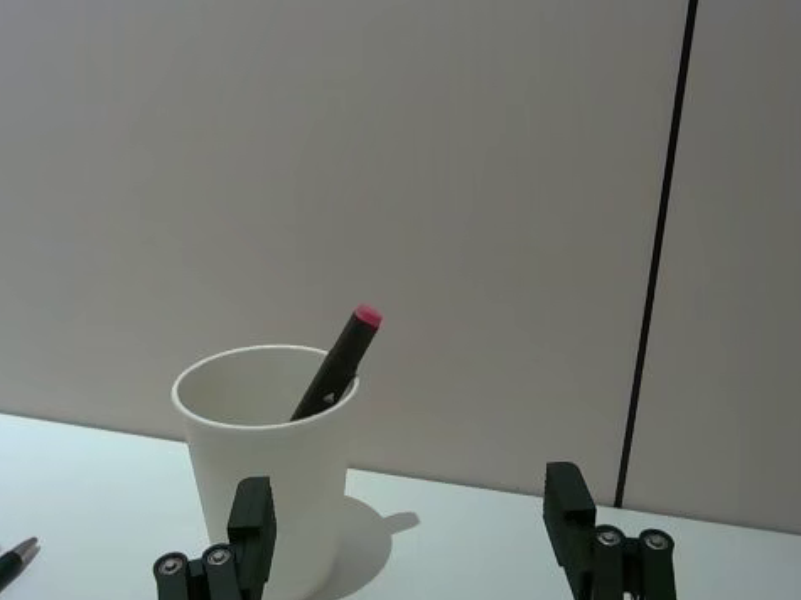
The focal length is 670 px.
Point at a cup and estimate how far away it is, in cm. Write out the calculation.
Location: (238, 395)
Endpoints: (253, 345), (318, 586)
Size in the image = √((318 − 253)² + (586 − 345)²) = 250 px
Real size ≈ 12.9 cm
Depth = focal length × real size ÷ size in the image = 670 × 12.9 ÷ 250 = 34.6 cm
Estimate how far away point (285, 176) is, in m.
0.391
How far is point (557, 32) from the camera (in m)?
0.332
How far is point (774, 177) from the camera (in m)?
0.329
